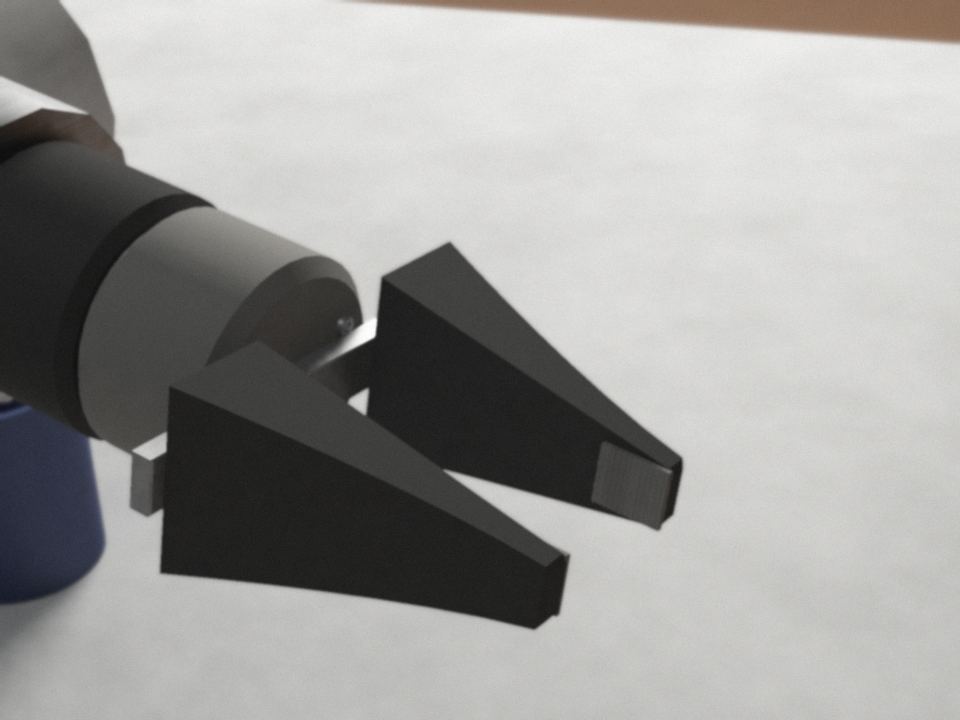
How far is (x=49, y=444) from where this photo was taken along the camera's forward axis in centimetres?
69.9

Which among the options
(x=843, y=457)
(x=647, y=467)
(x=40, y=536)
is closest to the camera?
(x=647, y=467)

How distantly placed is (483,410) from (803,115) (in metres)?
0.700

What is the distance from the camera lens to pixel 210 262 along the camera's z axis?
416 millimetres

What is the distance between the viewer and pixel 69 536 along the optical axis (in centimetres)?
72.2

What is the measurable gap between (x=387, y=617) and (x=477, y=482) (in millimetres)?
93

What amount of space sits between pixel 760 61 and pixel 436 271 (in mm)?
759

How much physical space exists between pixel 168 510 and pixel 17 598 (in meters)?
0.351

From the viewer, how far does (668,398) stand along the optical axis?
0.831m

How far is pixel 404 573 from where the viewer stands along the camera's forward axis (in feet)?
1.257

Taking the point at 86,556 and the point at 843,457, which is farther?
the point at 843,457

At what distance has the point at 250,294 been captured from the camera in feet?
1.341

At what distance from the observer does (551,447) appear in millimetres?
421

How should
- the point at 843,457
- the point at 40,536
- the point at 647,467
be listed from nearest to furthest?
the point at 647,467, the point at 40,536, the point at 843,457

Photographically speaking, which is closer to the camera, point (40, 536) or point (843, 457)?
point (40, 536)

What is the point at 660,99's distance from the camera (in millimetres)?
1115

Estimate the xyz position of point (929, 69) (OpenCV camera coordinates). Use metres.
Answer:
(0.268, -0.173, 1.139)

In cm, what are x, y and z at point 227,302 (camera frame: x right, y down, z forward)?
(-5.4, -1.2, 40.8)

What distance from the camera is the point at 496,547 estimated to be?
37.2 cm

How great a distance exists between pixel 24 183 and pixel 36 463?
0.277 m

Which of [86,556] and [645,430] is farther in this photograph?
[86,556]

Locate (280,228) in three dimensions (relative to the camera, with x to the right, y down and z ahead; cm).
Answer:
(-10.3, -6.8, 98.8)

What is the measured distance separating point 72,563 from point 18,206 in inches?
12.50
